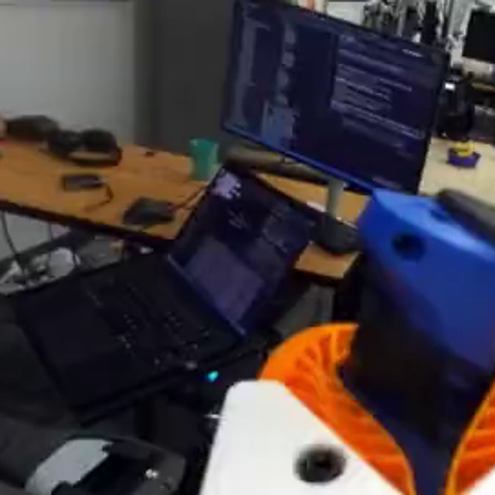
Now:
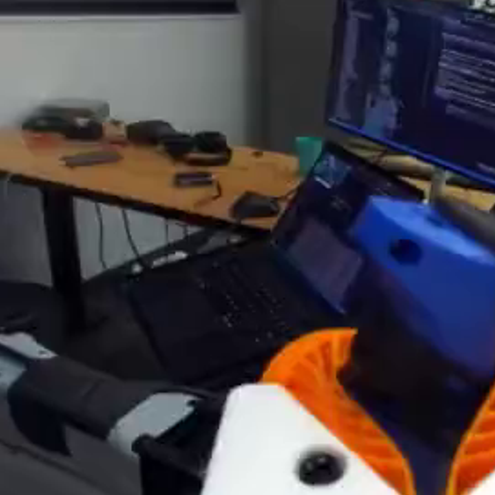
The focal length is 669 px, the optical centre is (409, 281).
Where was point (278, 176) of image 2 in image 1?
[172, 179]
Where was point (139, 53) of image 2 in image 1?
[17, 40]
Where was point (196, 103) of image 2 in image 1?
[79, 95]
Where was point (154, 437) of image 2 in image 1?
[72, 484]
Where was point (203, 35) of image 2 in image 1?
[87, 23]
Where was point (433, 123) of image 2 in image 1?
[330, 135]
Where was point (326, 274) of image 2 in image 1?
[225, 295]
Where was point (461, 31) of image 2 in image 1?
[357, 49]
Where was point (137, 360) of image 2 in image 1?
[19, 365]
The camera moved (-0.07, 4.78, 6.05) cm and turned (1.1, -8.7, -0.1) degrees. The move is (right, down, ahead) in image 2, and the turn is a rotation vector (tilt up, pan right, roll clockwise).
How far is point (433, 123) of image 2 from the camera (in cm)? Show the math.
Match in image 1: (330, 135)
Lens distortion: small
Without the rotation = (330, 135) rotated by (-1.1, 8.7, 0.1) degrees = (432, 149)
Disparity in y = 149 - 123 = 26 px
Pixels from centre = 149 - 281 = -132 px
Depth = (focal length * move down - pixels from centre * move ahead) / disparity = (669 * 4.78 - (-132) * 6.05) / 26 = (3197.82 - (-798.6)) / 26 = 3996.42 / 26 = 153.7 cm
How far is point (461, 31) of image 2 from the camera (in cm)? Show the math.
Match in image 1: (357, 49)
Lens distortion: small
Without the rotation = (357, 49) rotated by (-1.1, 8.7, 0.1) degrees = (459, 63)
Disparity in y = 63 - 31 = 32 px
Pixels from centre = 63 - 281 = -218 px
Depth = (focal length * move down - pixels from centre * move ahead) / disparity = (669 * 4.78 - (-218) * 6.05) / 32 = (3197.82 - (-1318.9)) / 32 = 4516.72 / 32 = 141.1 cm
